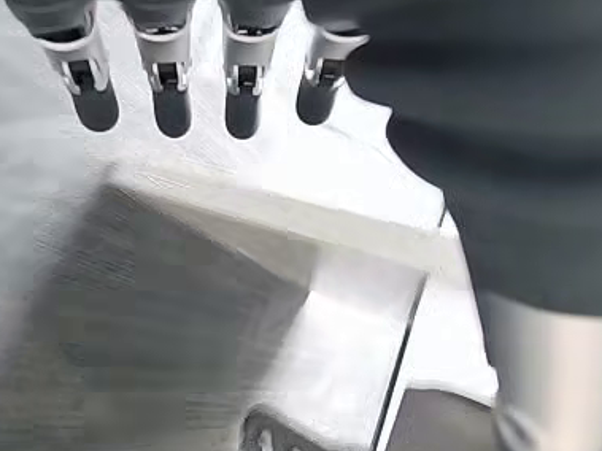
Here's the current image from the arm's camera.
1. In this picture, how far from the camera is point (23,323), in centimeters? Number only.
56.4
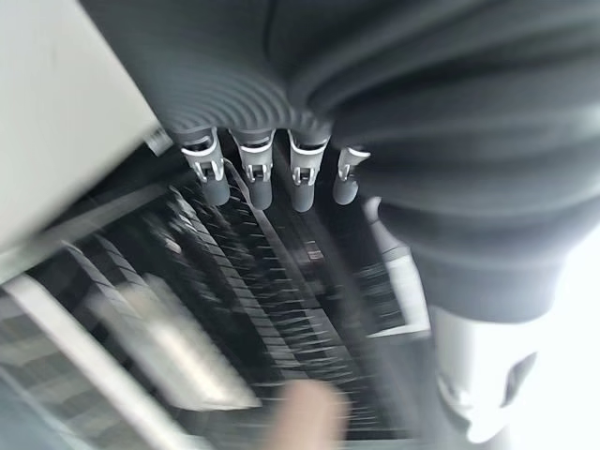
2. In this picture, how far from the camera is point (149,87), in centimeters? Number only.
8.2
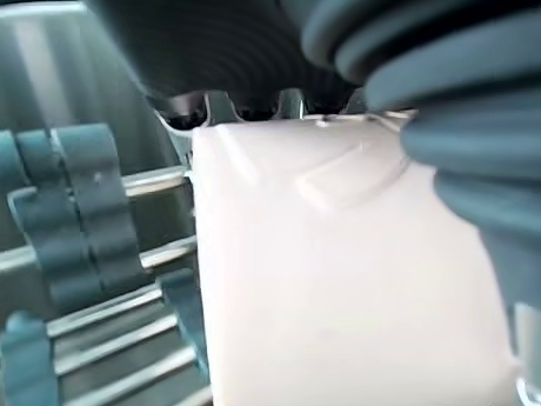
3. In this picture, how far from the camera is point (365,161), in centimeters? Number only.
7.8
